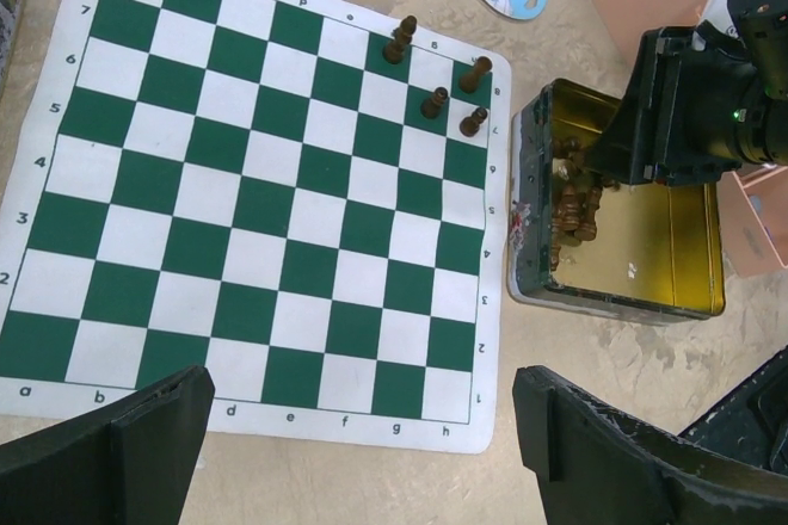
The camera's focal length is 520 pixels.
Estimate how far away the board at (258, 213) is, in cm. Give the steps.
Physical size ≈ 33.6 cm
Endpoints: (4, 192), (504, 235)
Size in the image = √((504 - 4)² + (235 - 192)²) = 502 px
Distance from the camera = focal length · physical size / size in the image = 520 · 33.6 / 502 = 34.8 cm
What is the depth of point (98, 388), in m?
0.30
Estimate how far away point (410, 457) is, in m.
0.35
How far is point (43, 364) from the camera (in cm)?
28.9
